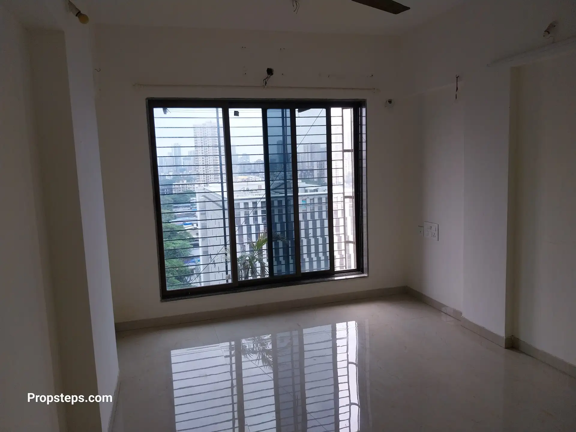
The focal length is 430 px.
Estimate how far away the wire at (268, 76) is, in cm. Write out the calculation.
Edge pixels: (270, 67), (264, 86)
Actual span ≈ 19.0 cm
Span in pixels = √((270 − 264)² + (86 − 67)²) = 20 px
Depth = focal length × actual span ÷ span in pixels = 430 × 19.0 ÷ 20 = 408.5 cm
